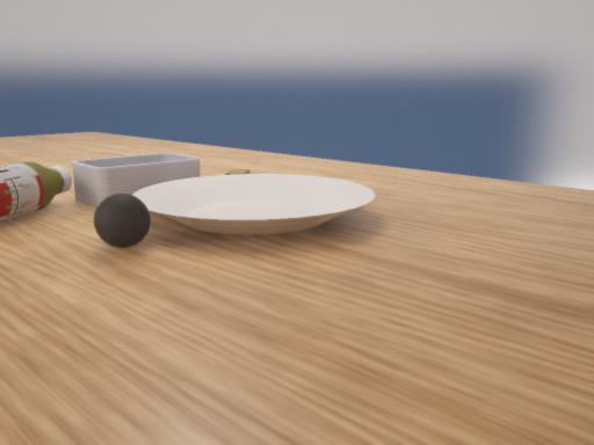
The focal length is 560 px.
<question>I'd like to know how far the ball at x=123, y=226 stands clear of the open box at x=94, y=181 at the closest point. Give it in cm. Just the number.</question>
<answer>13</answer>
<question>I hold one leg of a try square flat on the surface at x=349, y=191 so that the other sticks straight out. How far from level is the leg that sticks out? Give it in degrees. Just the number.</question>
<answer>63</answer>
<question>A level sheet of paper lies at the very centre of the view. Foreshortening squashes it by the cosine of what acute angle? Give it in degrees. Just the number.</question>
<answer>76</answer>
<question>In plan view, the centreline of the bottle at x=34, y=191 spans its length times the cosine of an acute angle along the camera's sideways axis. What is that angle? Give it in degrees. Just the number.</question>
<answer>75</answer>
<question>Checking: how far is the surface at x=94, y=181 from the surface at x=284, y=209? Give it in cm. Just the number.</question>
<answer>20</answer>
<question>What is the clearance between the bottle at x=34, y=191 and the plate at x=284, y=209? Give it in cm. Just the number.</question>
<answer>9</answer>
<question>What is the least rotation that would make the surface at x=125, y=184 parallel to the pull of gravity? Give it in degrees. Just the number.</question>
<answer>0</answer>
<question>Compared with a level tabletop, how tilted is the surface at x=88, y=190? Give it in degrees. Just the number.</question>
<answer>90</answer>
